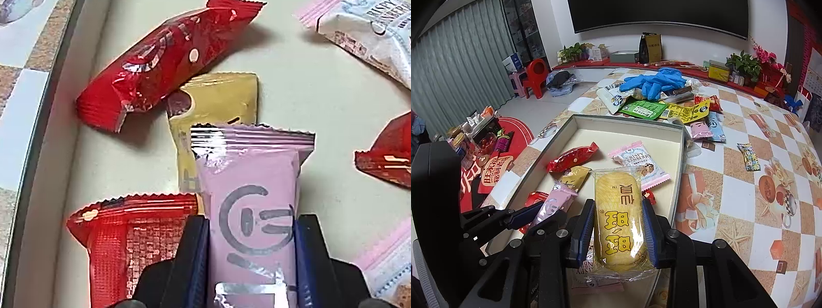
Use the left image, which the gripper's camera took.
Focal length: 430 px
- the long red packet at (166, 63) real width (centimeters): 2.6
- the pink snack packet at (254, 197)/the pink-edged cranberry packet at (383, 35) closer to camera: pink snack packet
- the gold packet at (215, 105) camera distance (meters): 0.175
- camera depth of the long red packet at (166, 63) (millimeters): 174
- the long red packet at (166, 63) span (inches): 3.7
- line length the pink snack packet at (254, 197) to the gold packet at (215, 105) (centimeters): 6.5
